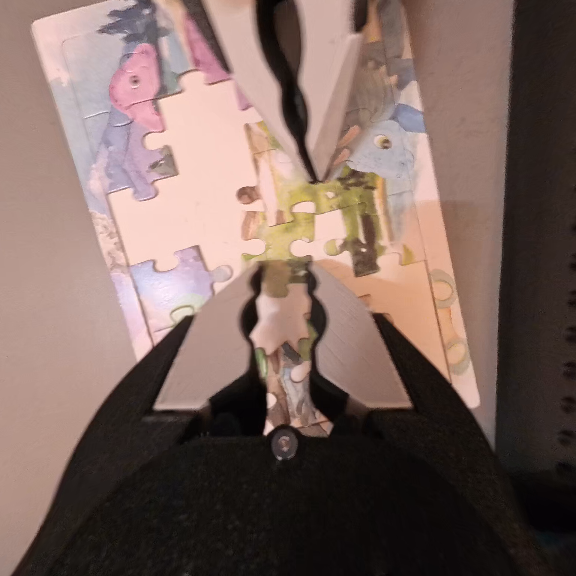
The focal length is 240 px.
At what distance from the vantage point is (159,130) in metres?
0.150

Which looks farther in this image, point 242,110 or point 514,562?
point 242,110

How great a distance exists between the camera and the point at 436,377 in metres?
0.070

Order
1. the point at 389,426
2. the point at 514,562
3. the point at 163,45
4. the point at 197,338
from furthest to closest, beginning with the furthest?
the point at 163,45 → the point at 197,338 → the point at 389,426 → the point at 514,562

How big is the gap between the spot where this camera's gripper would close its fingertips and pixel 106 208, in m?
0.121

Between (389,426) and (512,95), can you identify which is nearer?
(389,426)

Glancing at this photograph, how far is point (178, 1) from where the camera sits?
0.143 m

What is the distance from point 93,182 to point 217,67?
0.342ft

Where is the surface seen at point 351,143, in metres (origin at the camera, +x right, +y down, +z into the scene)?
(0.040, -0.090, 0.151)

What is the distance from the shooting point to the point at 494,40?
0.147 m

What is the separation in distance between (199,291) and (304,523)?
0.452 ft

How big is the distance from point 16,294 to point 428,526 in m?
0.236

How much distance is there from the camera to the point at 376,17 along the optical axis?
0.145 m

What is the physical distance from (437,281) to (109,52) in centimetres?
24.8

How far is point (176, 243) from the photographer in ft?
0.512

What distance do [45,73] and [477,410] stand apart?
352mm

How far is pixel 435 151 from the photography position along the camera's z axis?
152mm

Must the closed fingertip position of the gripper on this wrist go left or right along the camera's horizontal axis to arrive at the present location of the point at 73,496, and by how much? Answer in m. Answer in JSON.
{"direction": "left", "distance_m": 0.042}

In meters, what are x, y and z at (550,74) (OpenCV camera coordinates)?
(0.146, -0.119, 0.135)

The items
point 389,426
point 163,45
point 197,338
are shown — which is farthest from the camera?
point 163,45

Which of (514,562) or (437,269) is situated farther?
(437,269)

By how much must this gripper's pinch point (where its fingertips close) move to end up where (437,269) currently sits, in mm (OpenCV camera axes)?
(98, 2, 6)

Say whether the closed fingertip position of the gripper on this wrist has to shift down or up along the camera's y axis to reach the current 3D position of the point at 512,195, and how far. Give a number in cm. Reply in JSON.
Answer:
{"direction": "up", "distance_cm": 4.3}

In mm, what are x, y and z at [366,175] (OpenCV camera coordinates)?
(50, -71, 153)

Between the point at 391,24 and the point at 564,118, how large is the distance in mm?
112

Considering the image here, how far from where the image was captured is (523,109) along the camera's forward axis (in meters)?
0.143

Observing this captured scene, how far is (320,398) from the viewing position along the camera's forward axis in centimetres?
7.5
